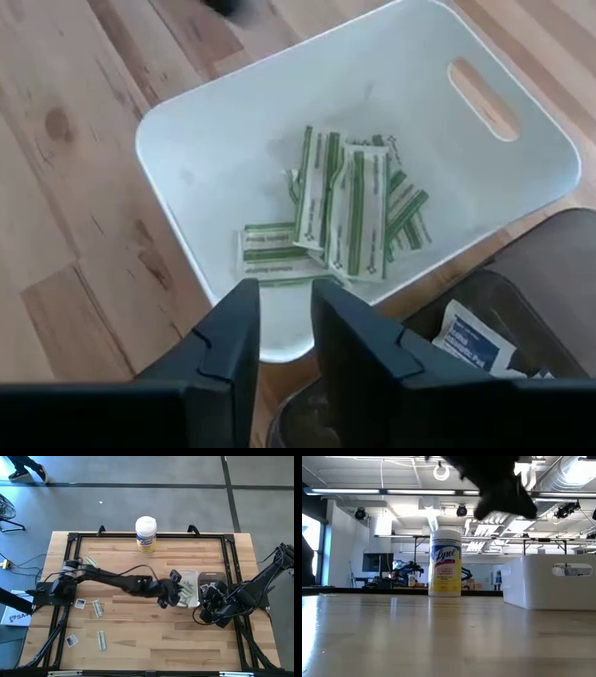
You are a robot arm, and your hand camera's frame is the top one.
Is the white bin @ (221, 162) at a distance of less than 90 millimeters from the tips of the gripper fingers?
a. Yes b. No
b
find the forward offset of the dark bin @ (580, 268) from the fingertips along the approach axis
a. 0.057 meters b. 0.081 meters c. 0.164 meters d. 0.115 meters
b
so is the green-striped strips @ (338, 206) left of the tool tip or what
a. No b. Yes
a
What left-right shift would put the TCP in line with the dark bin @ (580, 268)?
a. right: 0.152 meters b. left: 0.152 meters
a
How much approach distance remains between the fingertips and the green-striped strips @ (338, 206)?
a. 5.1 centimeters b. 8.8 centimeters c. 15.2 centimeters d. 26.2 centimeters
c
